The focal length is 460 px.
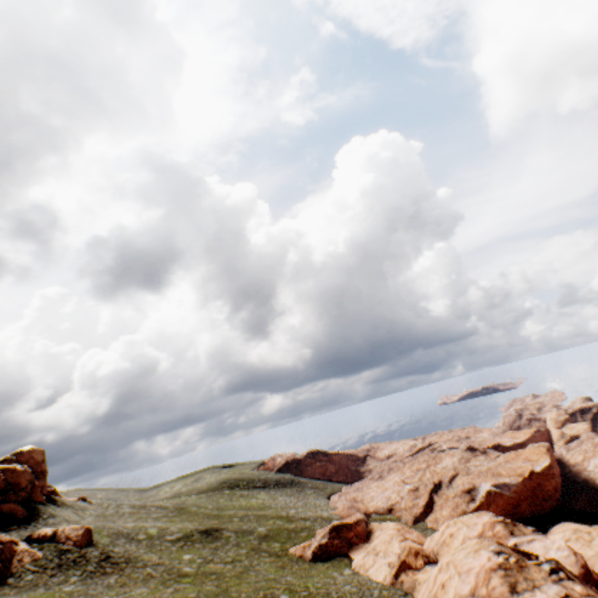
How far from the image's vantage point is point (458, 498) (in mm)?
68890

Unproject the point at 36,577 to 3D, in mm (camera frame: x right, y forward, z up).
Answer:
(-22704, 44441, -23997)

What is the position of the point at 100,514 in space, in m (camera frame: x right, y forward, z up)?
(-26.07, 66.36, -28.28)

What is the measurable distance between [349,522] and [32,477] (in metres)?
38.9

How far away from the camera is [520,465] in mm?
77646

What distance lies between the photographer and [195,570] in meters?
49.3

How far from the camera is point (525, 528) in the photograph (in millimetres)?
50886

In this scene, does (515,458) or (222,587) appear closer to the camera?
(222,587)

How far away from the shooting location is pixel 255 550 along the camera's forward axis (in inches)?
2250

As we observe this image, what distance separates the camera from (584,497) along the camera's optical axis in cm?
7761

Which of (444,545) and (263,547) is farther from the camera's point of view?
(263,547)

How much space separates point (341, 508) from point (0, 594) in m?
48.5

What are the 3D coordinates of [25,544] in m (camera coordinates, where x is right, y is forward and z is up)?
(-25.67, 47.81, -22.88)

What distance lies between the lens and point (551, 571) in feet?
115

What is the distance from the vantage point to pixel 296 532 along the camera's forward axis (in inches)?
2535

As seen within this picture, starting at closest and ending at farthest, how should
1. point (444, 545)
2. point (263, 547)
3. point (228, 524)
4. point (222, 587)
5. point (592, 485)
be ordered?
point (222, 587) < point (444, 545) < point (263, 547) < point (228, 524) < point (592, 485)

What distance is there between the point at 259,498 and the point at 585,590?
58687 millimetres

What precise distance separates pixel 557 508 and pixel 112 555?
6717 cm

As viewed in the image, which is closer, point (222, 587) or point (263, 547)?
point (222, 587)

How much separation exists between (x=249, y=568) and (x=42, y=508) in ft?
80.4

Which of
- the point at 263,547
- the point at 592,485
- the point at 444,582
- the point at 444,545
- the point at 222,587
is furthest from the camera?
the point at 592,485

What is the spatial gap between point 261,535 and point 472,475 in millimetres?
36820

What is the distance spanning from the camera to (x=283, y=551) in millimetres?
57493
